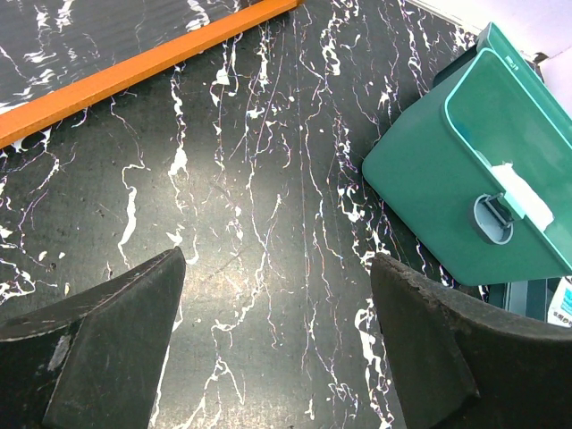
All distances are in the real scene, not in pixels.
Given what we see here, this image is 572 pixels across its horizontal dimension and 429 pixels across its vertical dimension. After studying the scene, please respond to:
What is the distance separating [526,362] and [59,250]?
10.95 inches

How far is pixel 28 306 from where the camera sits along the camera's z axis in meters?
0.233

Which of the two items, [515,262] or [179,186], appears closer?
[179,186]

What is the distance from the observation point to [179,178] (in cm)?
30.6

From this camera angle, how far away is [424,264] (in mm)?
409

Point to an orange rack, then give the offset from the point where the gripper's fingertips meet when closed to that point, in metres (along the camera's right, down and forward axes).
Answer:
(133, 71), offset (-0.120, -0.141, 0.141)

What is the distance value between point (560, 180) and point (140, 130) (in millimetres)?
469

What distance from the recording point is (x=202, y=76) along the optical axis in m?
0.347

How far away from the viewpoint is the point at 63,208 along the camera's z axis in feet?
0.850

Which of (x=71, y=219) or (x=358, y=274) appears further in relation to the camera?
(x=358, y=274)

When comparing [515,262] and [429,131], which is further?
[515,262]

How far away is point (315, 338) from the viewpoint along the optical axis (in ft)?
1.050

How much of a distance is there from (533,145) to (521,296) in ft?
0.582

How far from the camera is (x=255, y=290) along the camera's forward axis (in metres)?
0.308

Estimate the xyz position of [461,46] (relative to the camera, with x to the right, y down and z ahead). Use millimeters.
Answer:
(315, -295, 600)

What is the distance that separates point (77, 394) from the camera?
7.3cm

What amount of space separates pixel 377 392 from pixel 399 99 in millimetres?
367

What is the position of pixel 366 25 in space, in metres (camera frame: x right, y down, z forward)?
(0.124, -0.273, 0.494)
